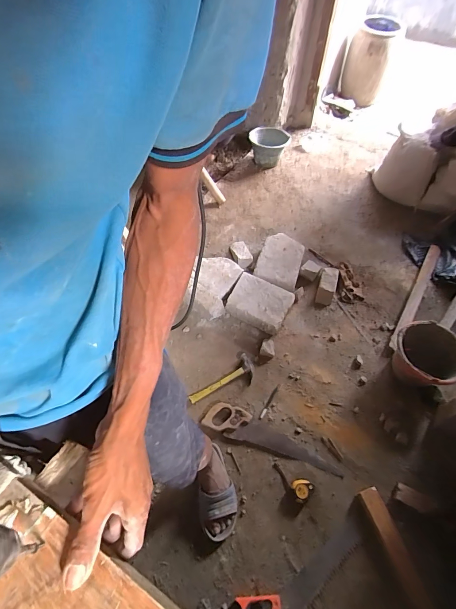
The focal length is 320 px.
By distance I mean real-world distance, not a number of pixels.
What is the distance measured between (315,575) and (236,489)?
32.1cm

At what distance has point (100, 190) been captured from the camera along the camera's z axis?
200 mm

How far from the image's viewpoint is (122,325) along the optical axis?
33.9cm

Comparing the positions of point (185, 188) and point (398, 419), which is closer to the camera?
point (185, 188)

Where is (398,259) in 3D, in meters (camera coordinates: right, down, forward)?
(0.954, -0.251, 1.768)

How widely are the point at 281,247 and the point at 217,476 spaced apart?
108.4 centimetres

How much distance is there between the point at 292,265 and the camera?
153.2 centimetres

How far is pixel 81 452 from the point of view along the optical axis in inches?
15.76

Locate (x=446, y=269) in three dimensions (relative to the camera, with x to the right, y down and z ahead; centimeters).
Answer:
(113.8, -18.3, 164.4)

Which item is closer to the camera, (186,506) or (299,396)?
(186,506)

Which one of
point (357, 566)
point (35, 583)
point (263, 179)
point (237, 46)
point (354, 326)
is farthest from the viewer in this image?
point (263, 179)

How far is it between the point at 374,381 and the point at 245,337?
0.549 m

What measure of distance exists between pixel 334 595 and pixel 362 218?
1817 millimetres

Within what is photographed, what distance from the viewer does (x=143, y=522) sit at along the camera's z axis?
1.044ft

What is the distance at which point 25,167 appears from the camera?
0.155 m

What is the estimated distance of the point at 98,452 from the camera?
0.301 metres

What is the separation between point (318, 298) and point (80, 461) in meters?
1.310

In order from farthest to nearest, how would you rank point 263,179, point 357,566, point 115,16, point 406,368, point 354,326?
point 263,179, point 354,326, point 406,368, point 357,566, point 115,16

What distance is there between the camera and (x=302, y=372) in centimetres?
129.5

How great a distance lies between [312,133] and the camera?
8.260 feet

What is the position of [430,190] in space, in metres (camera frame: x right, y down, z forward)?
(1.332, -0.748, 2.084)

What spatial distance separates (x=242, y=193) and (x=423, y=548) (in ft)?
6.218

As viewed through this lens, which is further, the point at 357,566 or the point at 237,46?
the point at 357,566
